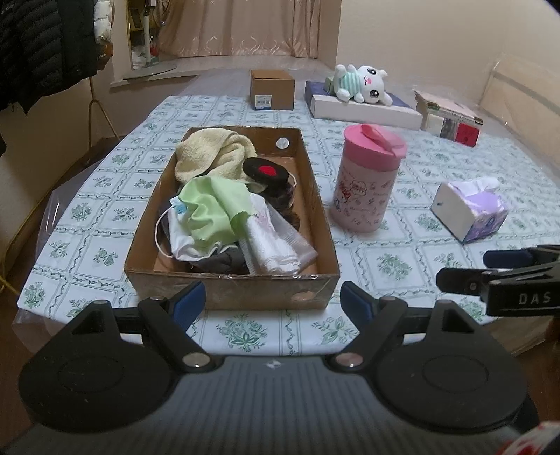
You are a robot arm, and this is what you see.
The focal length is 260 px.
how far between the green cloth seen at <218, 204> and the brown carton seen at <273, 87>
Around 57.5 centimeters
To grasp the green cloth seen at <218, 204>, what opening width is needed?
Around 7.0 centimeters
Out of the cream towel seen at <216, 151> and the green cloth seen at <218, 204>, which is closer in?
The green cloth
How far away from the viewer does the brown carton seen at <273, 87> sit?
Around 70.9 centimeters
What's the range from the camera to the lilac tissue pack seen at <471, 209>?
Around 32.5 centimeters
